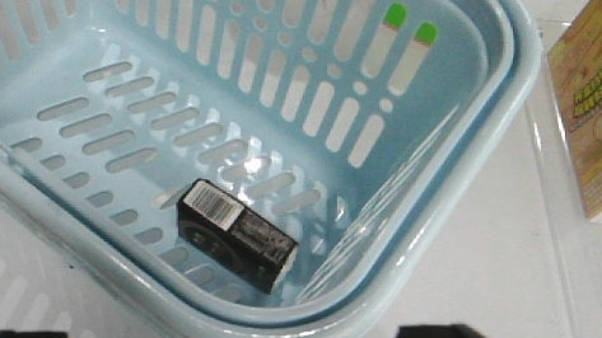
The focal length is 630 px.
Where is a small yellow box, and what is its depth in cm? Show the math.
Pixel: (589, 60)
Edges: (589, 0), (589, 217)
Span in pixels = 217 - 0 = 217 px
True span ≈ 16.2 cm
Distance = focal length · true span / span in pixels = 630 · 16.2 / 217 = 47.0 cm
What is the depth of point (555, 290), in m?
0.431
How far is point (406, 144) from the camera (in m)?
0.374
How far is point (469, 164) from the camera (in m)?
0.246
